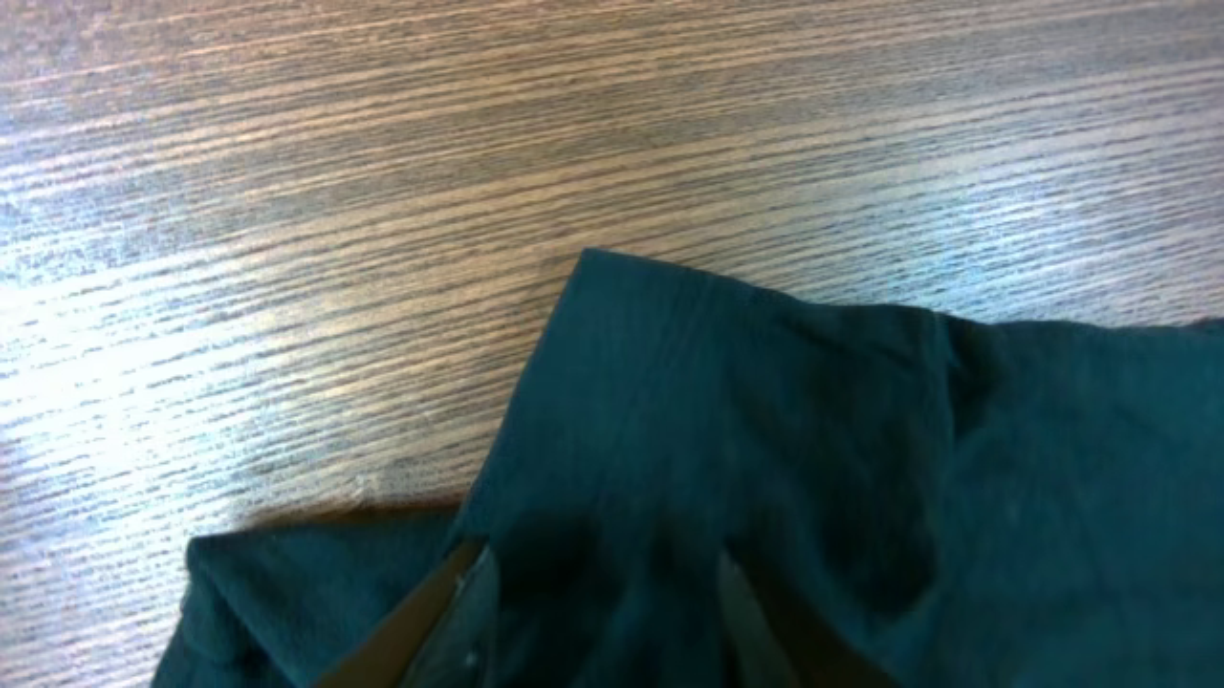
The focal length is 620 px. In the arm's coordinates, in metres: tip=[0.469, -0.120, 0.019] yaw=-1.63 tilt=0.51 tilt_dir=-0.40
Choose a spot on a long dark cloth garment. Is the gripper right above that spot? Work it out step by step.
Long dark cloth garment: at (959, 469)
Where the gripper would land: (584, 524)
Gap right in the image ≈ 0.083 m
Gap up in the image ≈ 0.008 m
Image right, in the arm's axes = (cos(yaw), sin(yaw)) = (cos(-1.63), sin(-1.63)) = (-0.059, -0.998)
Image up, in the arm's axes = (-sin(yaw), cos(yaw)) = (0.998, -0.059)
Move = gap right × image right + gap up × image up = 0.083 × (-0.059, -0.998) + 0.008 × (0.998, -0.059) = (0.003, -0.083) m
Goal = tip + move = (0.469, -0.120) + (0.003, -0.083) = (0.472, -0.203) m
Distance to move = √(0.003² + (-0.083)²) = 0.083 m
Lined up (within 0.02 m)? 0.083 ≥ 0.02, so no
